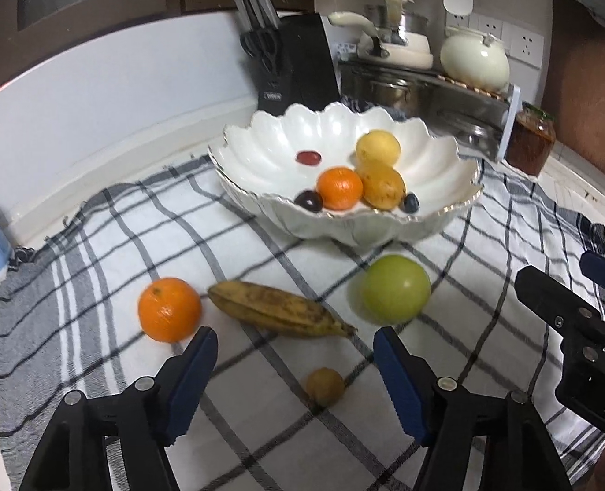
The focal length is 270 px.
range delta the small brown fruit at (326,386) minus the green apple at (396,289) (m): -0.024
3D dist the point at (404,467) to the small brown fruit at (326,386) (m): 0.073
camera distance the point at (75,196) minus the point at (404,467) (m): 0.205
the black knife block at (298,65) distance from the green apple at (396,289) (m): 0.406
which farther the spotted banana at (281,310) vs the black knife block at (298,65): black knife block
